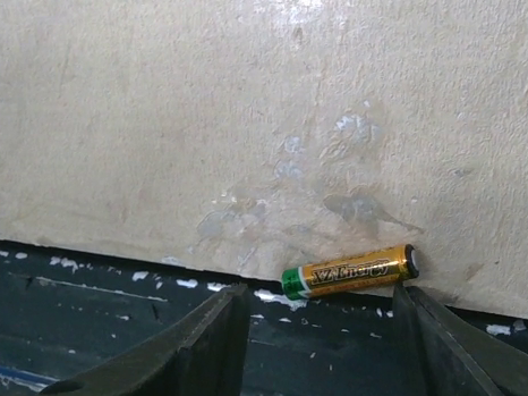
Prompt: How far does the gold battery sit to either side of the jaws?
Response: 0.9 centimeters right

Prompt: How far forward of the tool tip is the gold battery, along the tool axis?
Response: around 0.7 centimeters

